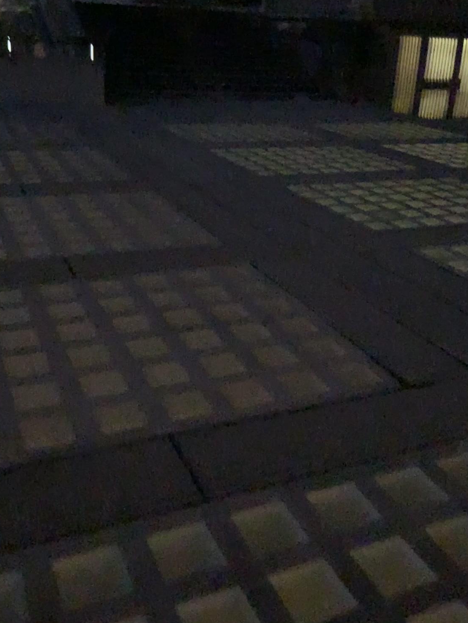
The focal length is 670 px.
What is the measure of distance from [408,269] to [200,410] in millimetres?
2339

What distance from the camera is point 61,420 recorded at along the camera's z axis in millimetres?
2617

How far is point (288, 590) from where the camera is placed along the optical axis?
1.89m

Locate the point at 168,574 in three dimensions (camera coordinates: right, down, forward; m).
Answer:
(-0.18, 0.74, 1.94)

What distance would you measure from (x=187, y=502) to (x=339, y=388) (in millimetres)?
1006

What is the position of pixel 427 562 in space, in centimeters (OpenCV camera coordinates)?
(57, 74, 203)

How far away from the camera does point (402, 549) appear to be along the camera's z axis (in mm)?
2071

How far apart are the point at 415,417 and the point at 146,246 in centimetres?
242

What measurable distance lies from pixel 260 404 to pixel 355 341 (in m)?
0.83

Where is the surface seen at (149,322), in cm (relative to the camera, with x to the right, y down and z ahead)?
(-43, 6, 349)

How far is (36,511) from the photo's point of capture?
2.11 metres

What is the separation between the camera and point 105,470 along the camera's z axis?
2.33 metres

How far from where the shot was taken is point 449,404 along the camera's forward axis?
9.38 ft

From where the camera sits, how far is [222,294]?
389 centimetres

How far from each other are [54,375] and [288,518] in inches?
50.0

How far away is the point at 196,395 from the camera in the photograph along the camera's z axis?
286cm

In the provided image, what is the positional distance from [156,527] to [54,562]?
31cm

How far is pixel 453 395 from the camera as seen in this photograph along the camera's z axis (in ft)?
9.62
